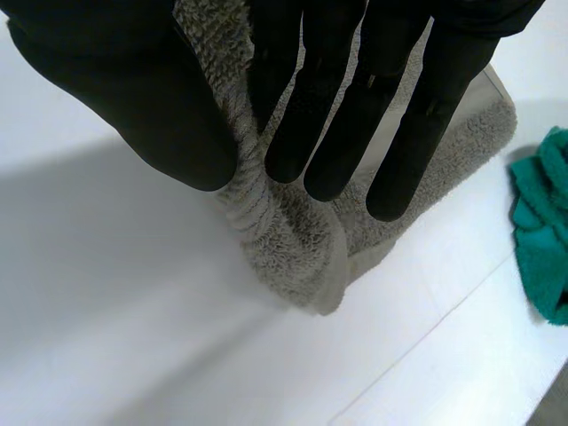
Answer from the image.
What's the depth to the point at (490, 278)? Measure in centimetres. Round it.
31 centimetres
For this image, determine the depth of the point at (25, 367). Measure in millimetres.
148 millimetres
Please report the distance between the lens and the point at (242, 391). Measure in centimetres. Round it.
19 centimetres
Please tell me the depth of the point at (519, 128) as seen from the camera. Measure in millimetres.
368 millimetres
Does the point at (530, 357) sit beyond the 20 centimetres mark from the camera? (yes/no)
yes
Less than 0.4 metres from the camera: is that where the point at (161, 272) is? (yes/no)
yes
